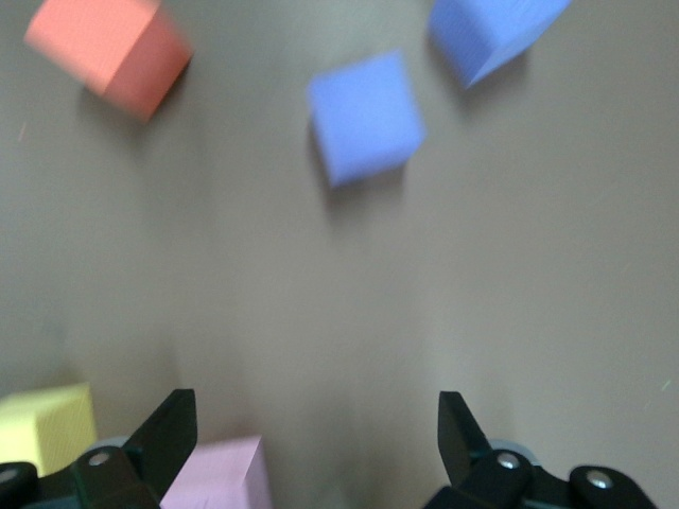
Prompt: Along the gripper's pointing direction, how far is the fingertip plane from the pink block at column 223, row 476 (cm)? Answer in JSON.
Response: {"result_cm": 9.4}

